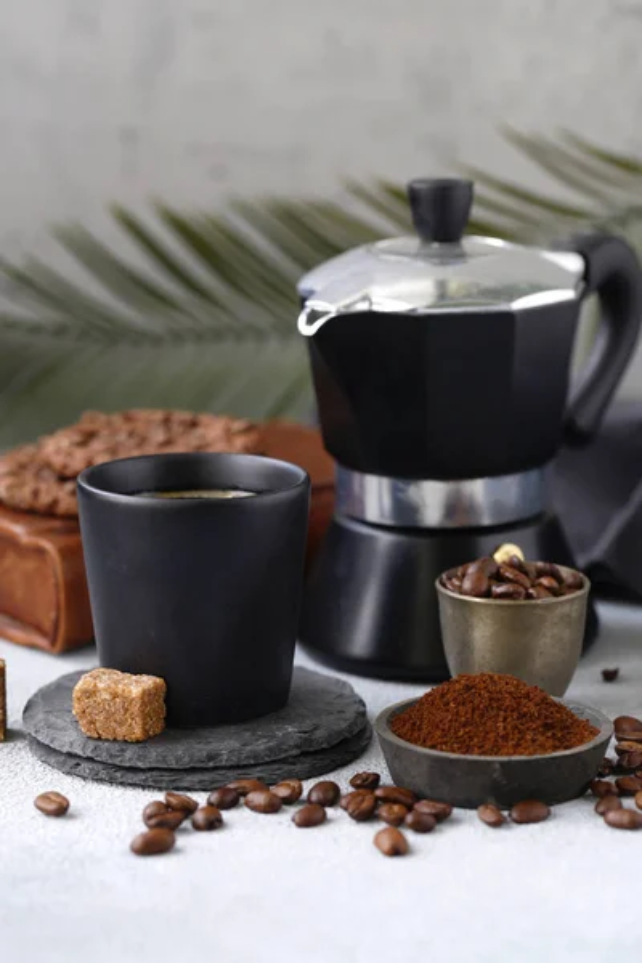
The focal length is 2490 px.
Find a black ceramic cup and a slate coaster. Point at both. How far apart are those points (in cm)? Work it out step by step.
Black ceramic cup: pixel (198, 578), depth ≈ 72.9 cm
Slate coaster: pixel (206, 776), depth ≈ 71.9 cm
Gap in the image plane ≈ 5.7 cm
Depth gap = 72.9 − 71.9 = 1.0 cm
Straight-line distance = √(gap in the image plane² + depth gap²) = √(5.7² + 1.0²) = 5.8 cm
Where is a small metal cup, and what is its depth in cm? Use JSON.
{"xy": [516, 636], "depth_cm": 75.6}
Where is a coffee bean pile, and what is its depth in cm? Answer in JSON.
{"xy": [511, 580], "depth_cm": 76.2}
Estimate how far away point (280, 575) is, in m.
0.74
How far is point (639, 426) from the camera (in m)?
0.92
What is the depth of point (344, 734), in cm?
74.5
